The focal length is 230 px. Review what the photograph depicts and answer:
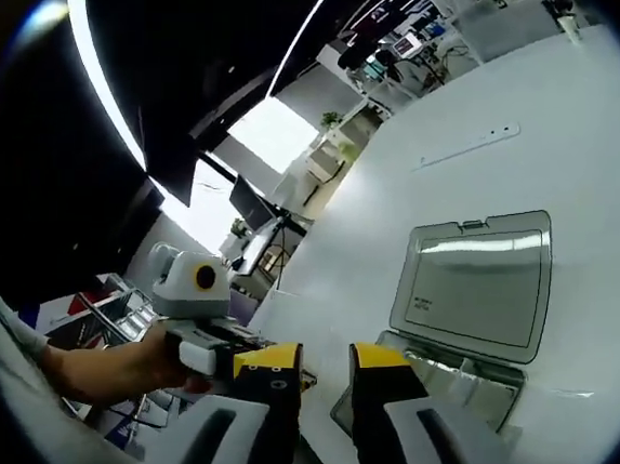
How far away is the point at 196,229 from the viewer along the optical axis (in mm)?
3773

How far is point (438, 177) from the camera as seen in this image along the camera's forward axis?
1.294ft

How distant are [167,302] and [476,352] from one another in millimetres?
264

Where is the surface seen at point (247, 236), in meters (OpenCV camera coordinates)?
(-0.769, 0.049, 2.727)

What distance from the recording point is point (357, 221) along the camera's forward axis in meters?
0.588

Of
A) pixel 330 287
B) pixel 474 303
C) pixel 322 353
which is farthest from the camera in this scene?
pixel 330 287

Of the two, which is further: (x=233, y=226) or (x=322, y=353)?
(x=233, y=226)

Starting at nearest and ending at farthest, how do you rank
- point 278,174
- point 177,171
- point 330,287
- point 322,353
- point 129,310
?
1. point 322,353
2. point 330,287
3. point 177,171
4. point 129,310
5. point 278,174

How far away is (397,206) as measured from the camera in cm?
46.5

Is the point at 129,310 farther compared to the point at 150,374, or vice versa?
the point at 129,310

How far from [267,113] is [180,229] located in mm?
3104

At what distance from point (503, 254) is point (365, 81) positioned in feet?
12.650

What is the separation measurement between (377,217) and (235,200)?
770 millimetres

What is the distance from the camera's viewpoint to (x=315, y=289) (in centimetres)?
52.8

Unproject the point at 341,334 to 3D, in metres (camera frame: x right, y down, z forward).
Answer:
(0.051, 0.169, 0.345)

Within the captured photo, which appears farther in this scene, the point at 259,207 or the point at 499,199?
the point at 259,207

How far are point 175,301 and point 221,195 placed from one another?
4008 millimetres

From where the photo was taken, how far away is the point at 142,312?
206.1cm

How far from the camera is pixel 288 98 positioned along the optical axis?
15.385 ft

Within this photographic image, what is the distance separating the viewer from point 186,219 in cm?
372.2

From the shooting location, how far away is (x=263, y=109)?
455.0 cm

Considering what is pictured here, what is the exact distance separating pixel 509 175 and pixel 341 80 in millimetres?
6013

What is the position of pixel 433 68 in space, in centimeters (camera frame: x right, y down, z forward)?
(142.6, -197.3, 189.0)
